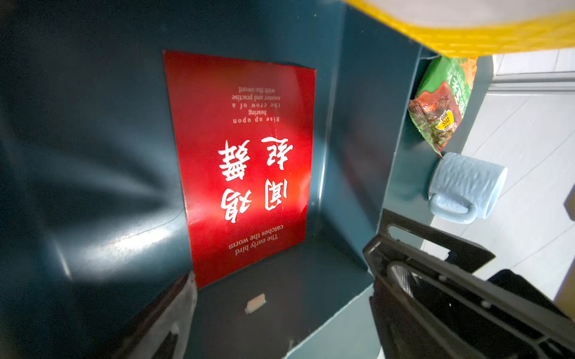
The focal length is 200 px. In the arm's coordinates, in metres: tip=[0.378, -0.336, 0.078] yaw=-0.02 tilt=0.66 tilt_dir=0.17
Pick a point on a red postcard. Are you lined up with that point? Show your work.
Red postcard: at (242, 105)
Where the gripper would land if lowered straight down: (232, 226)
Error right in the image ≈ 0.013 m
Error up in the image ≈ 0.075 m
Image right, in the arm's axes = (cos(yaw), sin(yaw)) = (cos(-0.02), sin(-0.02)) = (1.000, -0.020)
Image up, in the arm's axes = (-sin(yaw), cos(yaw)) = (0.020, 1.000)
Move = error right · image right + error up · image up = 0.013 · (1.000, -0.020) + 0.075 · (0.020, 1.000) = (0.014, 0.075) m
Target = tip + move = (0.378, -0.336) + (0.014, 0.075) = (0.392, -0.261) m
Distance to move = √(0.014² + 0.075²) = 0.076 m
Lined up (within 0.02 m)? 0.076 ≥ 0.02, so no
